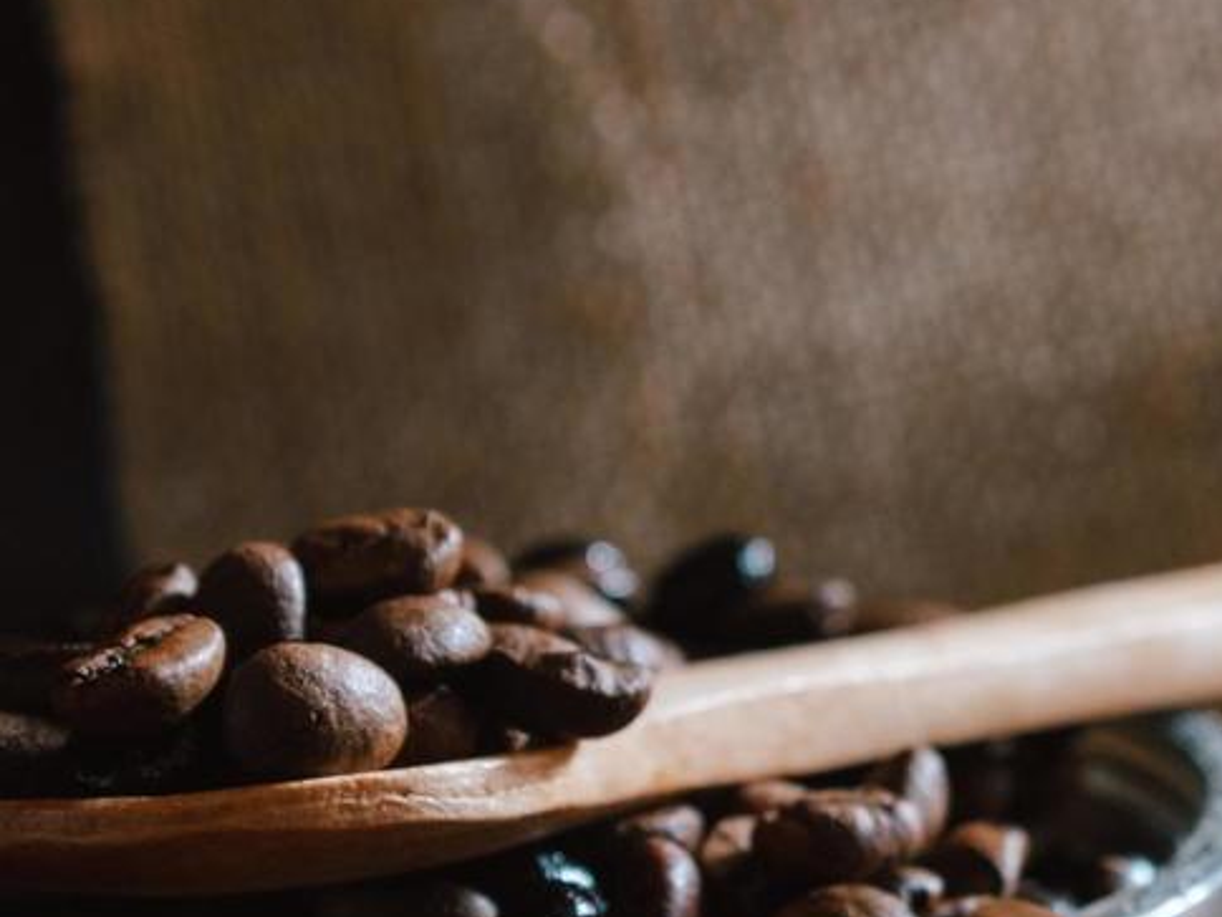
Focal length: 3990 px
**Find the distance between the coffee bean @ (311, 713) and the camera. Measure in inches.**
9.2

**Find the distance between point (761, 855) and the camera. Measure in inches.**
9.7

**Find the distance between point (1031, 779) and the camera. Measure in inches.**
10.9

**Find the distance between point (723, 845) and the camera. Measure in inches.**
9.8

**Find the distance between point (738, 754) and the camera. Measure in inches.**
10.1

